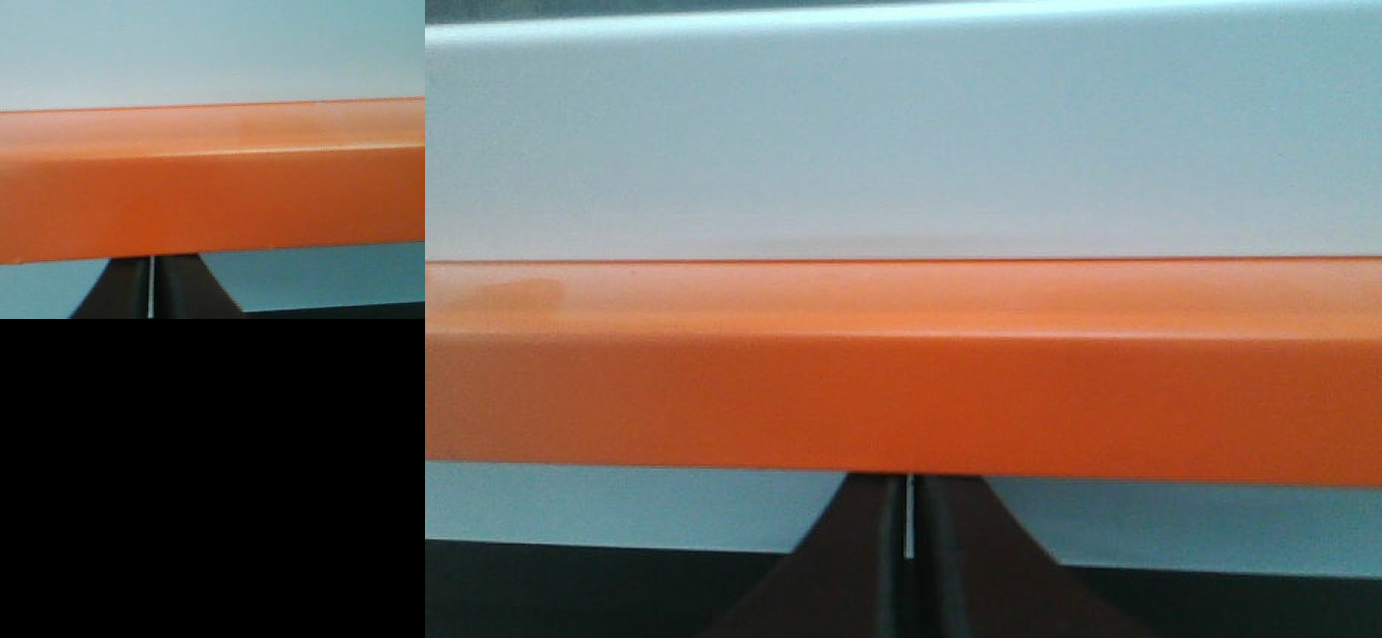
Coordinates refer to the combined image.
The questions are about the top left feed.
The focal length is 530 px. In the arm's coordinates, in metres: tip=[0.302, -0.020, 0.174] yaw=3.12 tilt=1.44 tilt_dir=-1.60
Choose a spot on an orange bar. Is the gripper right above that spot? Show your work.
Orange bar: pixel (165, 186)
Going straight down, the gripper lands at: (152, 261)
Gap right in the picture ≈ 0.001 m
Gap up in the picture ≈ -0.012 m, ignoring height (the point only appears above the landing spot because of the viewpoint)
Picture right, in the arm's axes = (cos(yaw), sin(yaw)) = (cos(3.12), sin(3.12)) = (-1.000, 0.022)
Picture up, in the arm's axes = (-sin(yaw), cos(yaw)) = (-0.022, -1.000)
Move = gap right × picture right + gap up × picture up = 0.001 × (-1.000, 0.022) + (-0.012) × (-0.022, -1.000) = (-0.001, 0.012) m
Target = tip + move = (0.302, -0.020) + (-0.001, 0.012) = (0.301, -0.008) m
Length of the move = √((-0.001)² + 0.012²) = 0.012 m
Lined up (within 0.02 m)? 0.012 < 0.02, so yes
